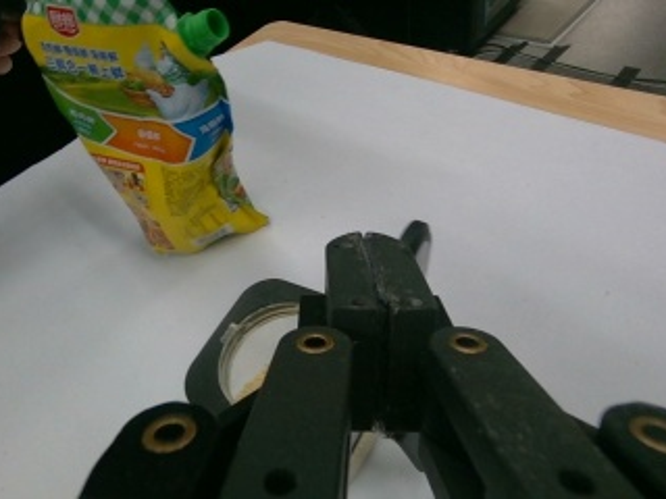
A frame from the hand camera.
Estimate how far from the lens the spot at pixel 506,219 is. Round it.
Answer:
about 32 centimetres
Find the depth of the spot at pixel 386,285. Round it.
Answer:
about 9 centimetres
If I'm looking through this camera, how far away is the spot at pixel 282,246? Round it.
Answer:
about 36 centimetres
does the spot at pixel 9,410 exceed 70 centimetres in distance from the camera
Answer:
no
